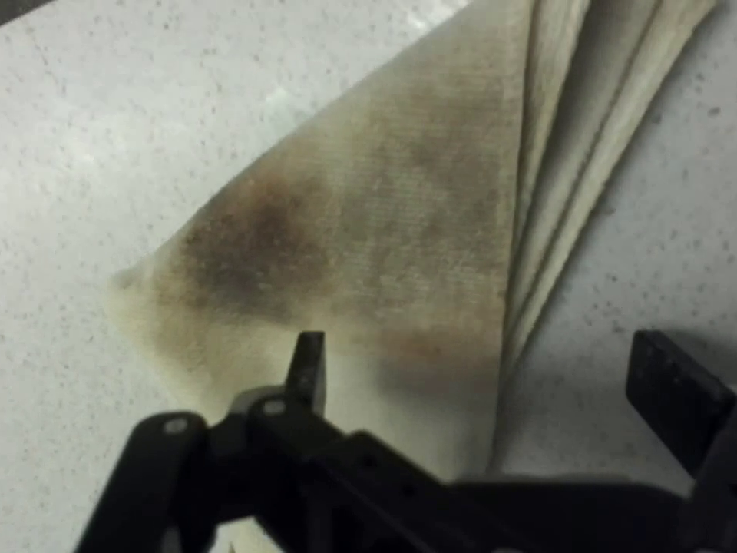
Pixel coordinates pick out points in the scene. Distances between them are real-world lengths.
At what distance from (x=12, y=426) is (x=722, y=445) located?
0.279 metres

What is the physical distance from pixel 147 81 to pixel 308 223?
0.276ft

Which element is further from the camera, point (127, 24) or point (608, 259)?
point (127, 24)

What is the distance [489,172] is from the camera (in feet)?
0.501

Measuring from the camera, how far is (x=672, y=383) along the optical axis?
137 millimetres

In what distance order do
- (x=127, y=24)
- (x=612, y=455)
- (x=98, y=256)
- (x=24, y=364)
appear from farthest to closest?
(x=24, y=364) → (x=98, y=256) → (x=127, y=24) → (x=612, y=455)

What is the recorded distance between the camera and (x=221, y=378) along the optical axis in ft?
0.607

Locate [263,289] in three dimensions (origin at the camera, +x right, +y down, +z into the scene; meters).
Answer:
(-0.034, 0.004, 0.182)

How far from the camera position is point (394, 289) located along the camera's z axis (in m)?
0.168

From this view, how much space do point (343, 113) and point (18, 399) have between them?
0.202m

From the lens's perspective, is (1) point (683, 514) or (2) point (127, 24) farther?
(2) point (127, 24)

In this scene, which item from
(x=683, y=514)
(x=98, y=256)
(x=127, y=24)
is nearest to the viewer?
(x=683, y=514)

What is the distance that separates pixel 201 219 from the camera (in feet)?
0.605

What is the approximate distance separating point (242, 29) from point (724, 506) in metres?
0.180

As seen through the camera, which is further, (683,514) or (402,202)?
(402,202)

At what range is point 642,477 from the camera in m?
0.172

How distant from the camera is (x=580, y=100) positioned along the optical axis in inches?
6.06

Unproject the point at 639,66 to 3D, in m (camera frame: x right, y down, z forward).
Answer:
(0.072, -0.056, 0.150)

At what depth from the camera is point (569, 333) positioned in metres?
0.171

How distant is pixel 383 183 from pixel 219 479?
0.299 ft

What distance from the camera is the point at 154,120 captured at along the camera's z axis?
202 millimetres

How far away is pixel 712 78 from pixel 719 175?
2.5 cm

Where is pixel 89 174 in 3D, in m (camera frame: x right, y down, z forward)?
(-0.107, -0.039, 0.217)
